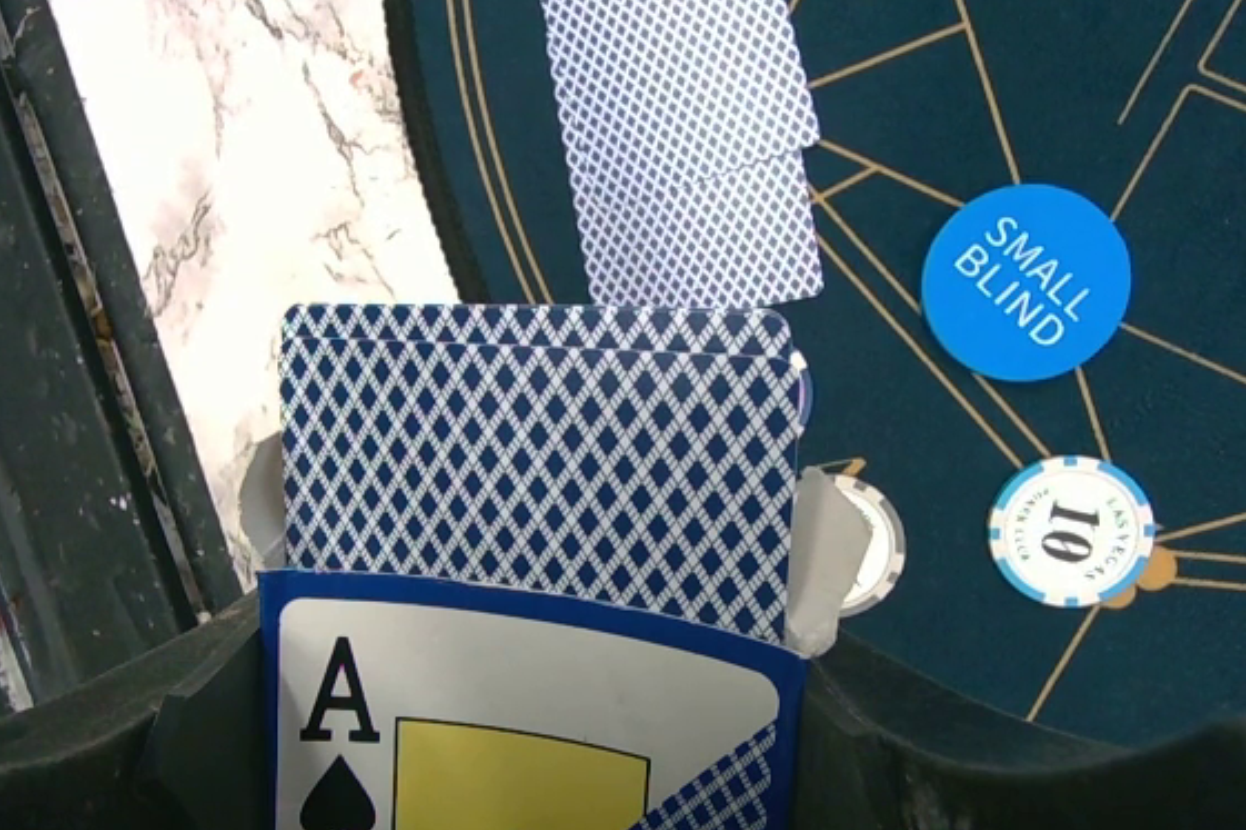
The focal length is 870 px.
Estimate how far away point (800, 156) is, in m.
0.234
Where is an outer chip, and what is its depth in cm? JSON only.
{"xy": [1069, 522], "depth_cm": 22.7}
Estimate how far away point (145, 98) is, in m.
0.274
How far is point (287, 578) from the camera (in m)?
0.103
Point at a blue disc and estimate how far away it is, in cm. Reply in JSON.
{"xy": [1029, 262], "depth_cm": 22.2}
